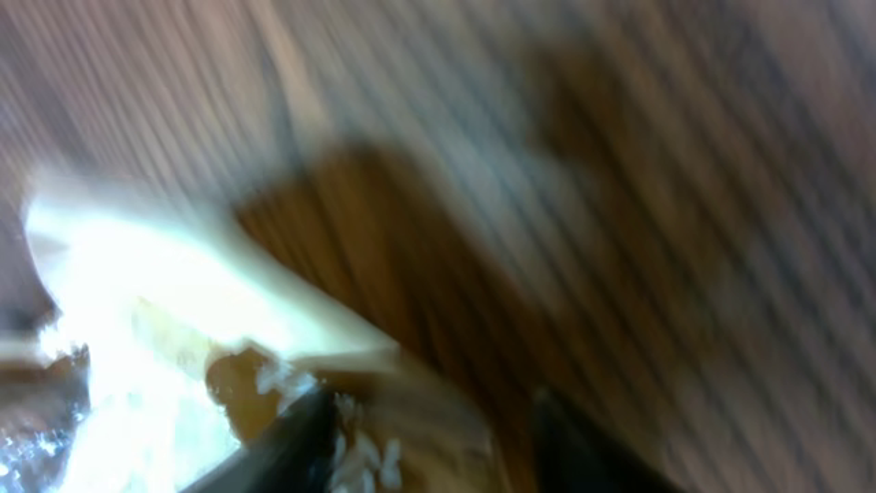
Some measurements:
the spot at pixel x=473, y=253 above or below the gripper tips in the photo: Above.
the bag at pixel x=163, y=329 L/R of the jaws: Left.
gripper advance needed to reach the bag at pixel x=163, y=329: 2.5 cm.
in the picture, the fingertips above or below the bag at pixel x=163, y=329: Below.
